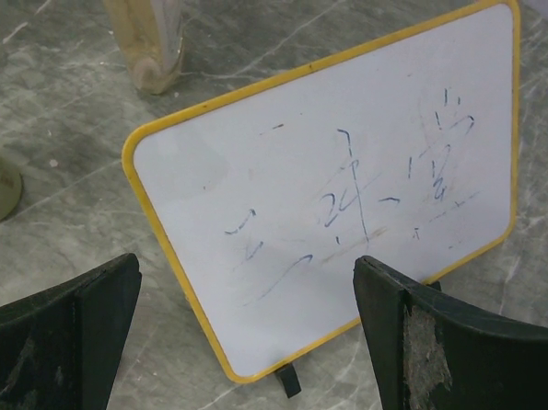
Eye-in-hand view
would 20 centimetres of forward travel leave the gripper short of the whiteboard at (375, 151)
Reply YES or NO. NO.
How far left/right must the TCP travel to sit in line with the whiteboard in centimeters? Use signs: + is right. +8.5
